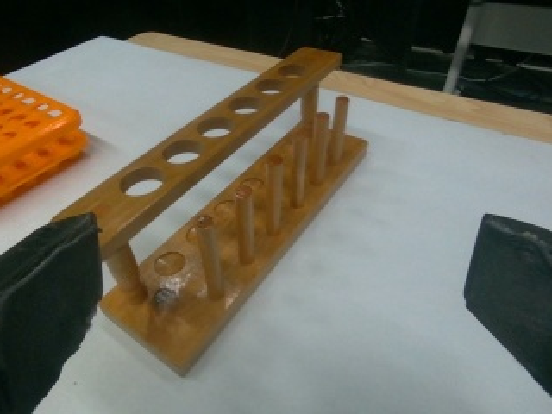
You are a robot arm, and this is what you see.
> Is the gap between the camera and the surface at (390, 230) smaller than 60 centimetres?
Yes.
> Find the varnished wooden stand. Give the pixel, then the depth in centimetres.
(242, 199), 19.4 centimetres
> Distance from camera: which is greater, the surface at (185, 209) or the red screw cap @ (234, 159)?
No red screw cap visible.
